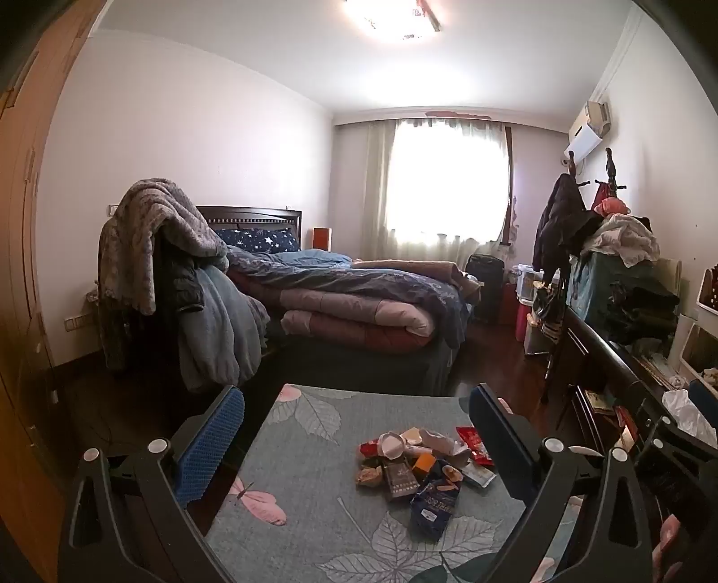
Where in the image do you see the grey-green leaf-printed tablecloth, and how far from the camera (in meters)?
(314, 529), 0.291 meters

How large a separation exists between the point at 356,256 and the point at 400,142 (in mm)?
1689

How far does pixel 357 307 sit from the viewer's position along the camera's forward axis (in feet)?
2.946

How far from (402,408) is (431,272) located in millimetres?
536

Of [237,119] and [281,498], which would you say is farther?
[237,119]

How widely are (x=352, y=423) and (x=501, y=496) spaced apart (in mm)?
337

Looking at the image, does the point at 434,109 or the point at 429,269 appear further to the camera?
the point at 434,109

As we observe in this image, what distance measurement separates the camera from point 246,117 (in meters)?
2.148

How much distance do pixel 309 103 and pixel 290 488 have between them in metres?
3.943

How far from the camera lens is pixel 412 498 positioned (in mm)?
352

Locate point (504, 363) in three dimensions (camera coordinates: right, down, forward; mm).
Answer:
(1212, 452, 1964)

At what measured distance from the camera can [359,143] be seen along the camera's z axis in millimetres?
3362

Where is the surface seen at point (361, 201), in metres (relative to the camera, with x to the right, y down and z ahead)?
(0.094, -1.455, 3.543)

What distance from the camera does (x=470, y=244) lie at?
10.003ft

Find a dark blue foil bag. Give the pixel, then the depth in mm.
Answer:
(433,502), 326 mm

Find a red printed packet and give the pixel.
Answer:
(474, 444)

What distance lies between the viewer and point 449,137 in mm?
2815

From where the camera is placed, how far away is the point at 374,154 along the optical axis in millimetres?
3303

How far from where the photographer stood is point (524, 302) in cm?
227.7

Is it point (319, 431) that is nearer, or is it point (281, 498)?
point (281, 498)
